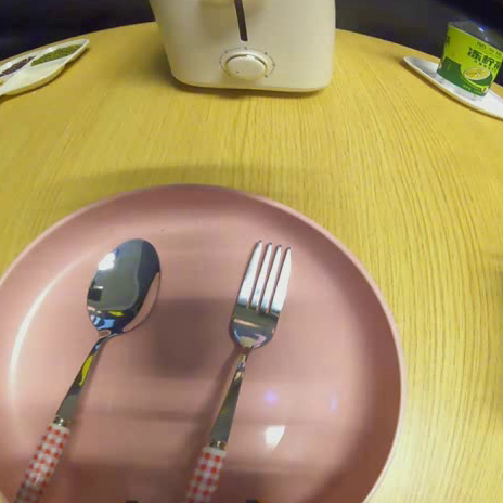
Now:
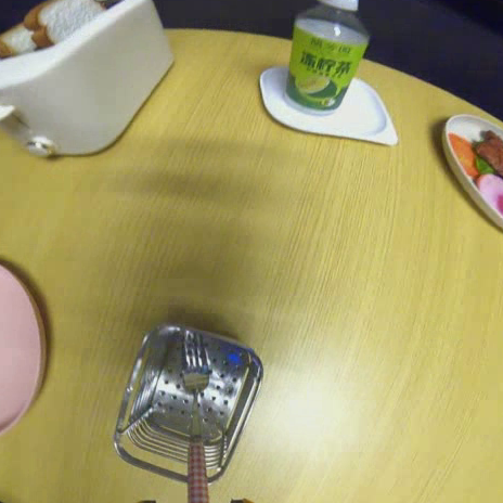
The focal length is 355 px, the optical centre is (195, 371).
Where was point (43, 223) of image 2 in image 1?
[272, 158]
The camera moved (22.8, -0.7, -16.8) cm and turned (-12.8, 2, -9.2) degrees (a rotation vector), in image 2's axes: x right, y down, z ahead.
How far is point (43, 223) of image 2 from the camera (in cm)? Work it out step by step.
In image 1: (272, 158)
Lens distortion: too large to triangulate
Estimated depth ≈ 31.6 cm
